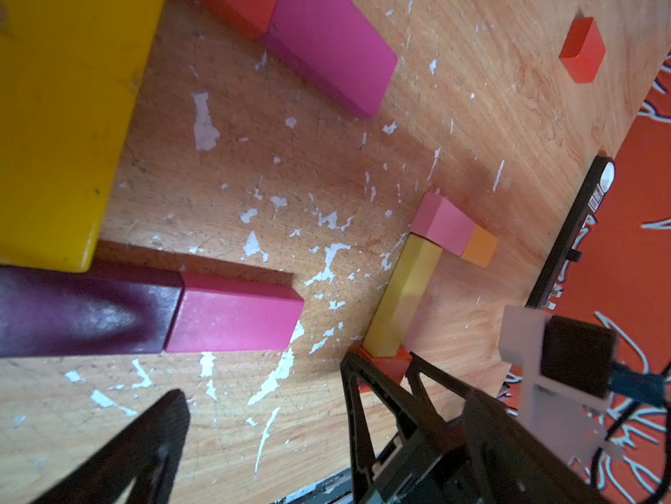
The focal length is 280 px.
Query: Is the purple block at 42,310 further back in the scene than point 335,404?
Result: no
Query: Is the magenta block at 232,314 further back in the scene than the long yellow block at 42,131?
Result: yes
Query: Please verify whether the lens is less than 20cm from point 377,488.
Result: yes
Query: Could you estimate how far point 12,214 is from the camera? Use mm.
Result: 71mm
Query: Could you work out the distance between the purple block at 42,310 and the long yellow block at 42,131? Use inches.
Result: 1.9in
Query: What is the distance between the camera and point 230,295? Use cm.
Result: 11.9cm
